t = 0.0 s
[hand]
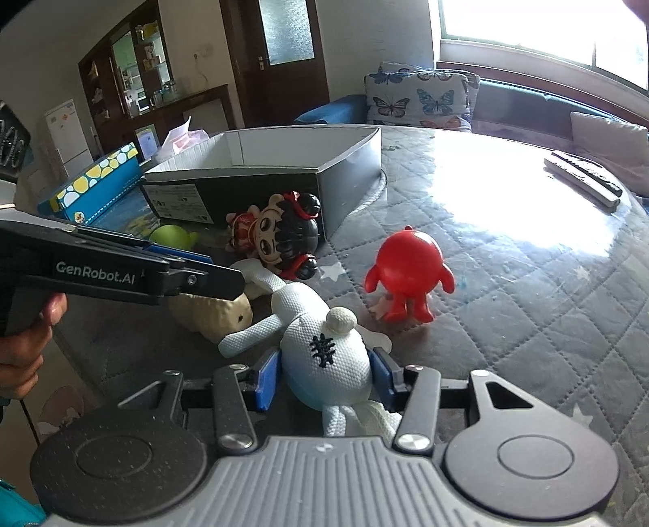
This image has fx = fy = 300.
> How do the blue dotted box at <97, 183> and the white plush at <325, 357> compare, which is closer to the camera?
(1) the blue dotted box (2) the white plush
2
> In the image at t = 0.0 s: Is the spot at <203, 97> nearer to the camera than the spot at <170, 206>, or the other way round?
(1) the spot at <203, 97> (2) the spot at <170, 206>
2
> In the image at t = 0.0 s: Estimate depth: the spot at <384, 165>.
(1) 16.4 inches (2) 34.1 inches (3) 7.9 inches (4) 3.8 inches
1
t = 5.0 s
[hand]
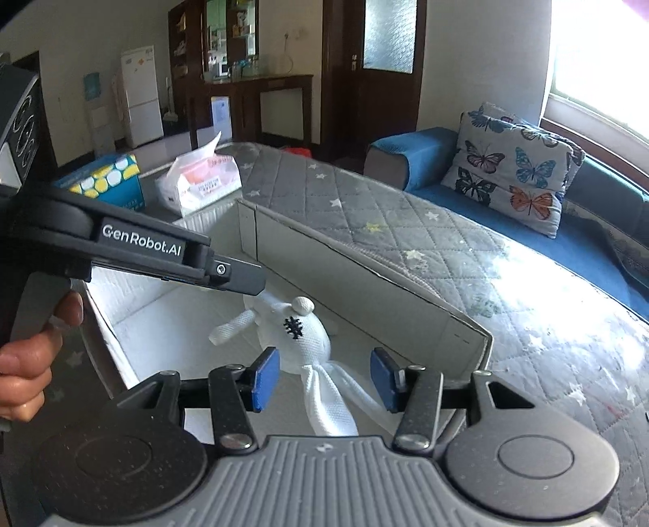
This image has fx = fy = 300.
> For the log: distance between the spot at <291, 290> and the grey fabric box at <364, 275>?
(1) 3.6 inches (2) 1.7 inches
1
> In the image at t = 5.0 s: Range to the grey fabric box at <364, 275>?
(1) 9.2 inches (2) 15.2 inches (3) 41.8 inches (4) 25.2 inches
1
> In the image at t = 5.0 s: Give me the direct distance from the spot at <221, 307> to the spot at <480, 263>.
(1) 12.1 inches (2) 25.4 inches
1
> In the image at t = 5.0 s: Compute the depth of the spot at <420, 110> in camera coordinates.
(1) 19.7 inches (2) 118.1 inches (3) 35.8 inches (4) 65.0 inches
4
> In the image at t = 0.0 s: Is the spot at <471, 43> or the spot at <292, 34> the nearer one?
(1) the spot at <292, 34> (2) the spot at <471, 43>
2
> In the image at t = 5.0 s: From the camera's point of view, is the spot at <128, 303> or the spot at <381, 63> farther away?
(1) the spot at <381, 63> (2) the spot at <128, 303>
1
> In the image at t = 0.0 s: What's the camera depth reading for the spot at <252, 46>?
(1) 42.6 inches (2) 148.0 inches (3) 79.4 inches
3
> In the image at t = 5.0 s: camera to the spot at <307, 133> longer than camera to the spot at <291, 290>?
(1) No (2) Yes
2
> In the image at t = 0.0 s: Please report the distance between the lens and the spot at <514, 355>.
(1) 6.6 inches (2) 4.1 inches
1
